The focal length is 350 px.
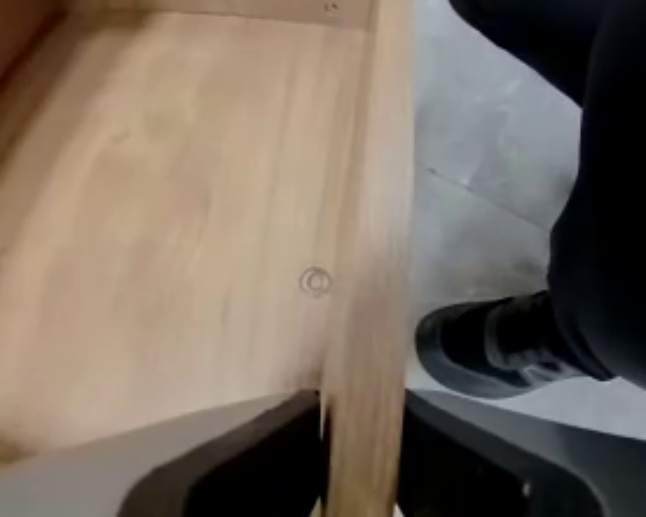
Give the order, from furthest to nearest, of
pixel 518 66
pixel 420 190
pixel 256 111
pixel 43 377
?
pixel 518 66
pixel 420 190
pixel 256 111
pixel 43 377

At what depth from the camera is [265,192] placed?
16.9cm

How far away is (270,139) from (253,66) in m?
0.059

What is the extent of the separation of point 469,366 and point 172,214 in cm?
37.2

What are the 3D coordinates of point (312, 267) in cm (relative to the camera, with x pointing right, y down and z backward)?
(-0.5, 0.4, -15.9)

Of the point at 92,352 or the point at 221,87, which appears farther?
the point at 221,87

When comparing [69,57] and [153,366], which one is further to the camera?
[69,57]

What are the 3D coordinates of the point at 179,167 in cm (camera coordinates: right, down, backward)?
(-7.5, -4.6, -17.3)

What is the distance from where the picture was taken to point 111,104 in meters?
0.185

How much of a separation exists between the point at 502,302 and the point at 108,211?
1.374 ft

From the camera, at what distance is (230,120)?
18.4 cm

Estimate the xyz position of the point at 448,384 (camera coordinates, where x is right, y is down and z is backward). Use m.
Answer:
(0.158, 0.165, -0.429)

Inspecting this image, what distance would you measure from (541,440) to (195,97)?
0.220 m

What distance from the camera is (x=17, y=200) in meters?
0.164

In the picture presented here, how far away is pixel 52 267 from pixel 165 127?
0.095 m

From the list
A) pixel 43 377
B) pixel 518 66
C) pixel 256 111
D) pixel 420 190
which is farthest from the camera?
pixel 518 66

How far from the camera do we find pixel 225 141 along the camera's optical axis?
17.9cm

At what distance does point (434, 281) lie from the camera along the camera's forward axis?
49.5 cm

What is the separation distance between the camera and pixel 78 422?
14.1 centimetres

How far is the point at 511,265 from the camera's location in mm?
489

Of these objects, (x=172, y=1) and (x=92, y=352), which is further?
(x=172, y=1)

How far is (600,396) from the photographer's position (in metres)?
0.403

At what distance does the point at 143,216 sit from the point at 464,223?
472 millimetres
